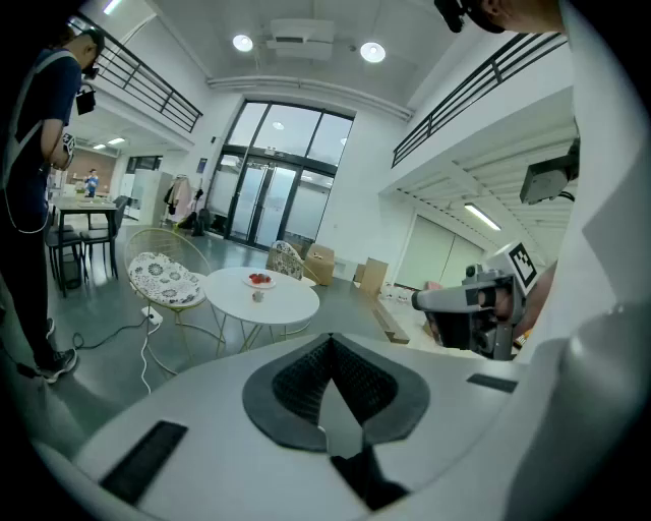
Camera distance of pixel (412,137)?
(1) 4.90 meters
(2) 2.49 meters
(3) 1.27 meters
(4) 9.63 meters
2

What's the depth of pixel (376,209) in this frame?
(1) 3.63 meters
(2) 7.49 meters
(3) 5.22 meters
1

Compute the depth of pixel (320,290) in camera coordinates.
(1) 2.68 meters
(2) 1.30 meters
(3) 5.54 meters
1

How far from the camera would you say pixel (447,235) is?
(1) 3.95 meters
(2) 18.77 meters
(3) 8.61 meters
1

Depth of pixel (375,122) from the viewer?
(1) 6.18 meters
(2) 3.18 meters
2

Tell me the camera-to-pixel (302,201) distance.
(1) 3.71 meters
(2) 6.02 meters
1

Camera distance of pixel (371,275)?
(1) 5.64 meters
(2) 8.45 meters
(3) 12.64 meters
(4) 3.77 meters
4

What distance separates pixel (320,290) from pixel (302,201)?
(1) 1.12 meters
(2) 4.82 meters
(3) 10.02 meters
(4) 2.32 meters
4

